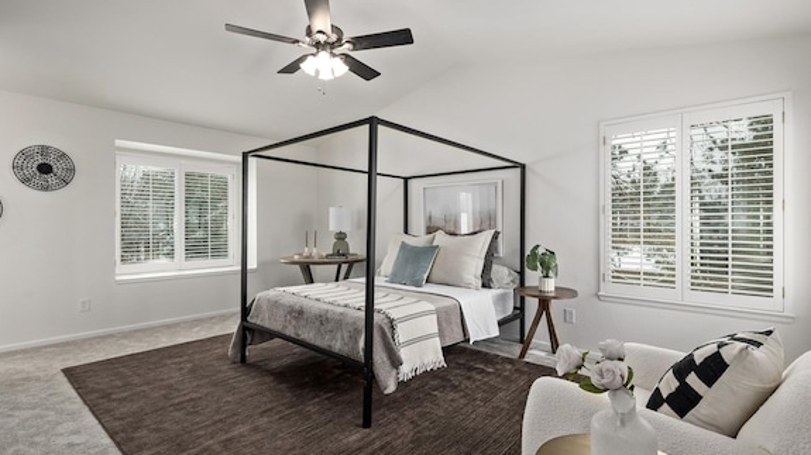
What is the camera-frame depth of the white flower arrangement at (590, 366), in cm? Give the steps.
Opposite edges: (556, 370), (633, 370)
Actual span parallel to the image plane ≈ 21.3 cm
Span in pixels = 633 − 556 = 77 px
Focal length ≈ 390 px
Depth = focal length × actual span ÷ span in pixels = 390 × 21.3 ÷ 77 = 107.9 cm
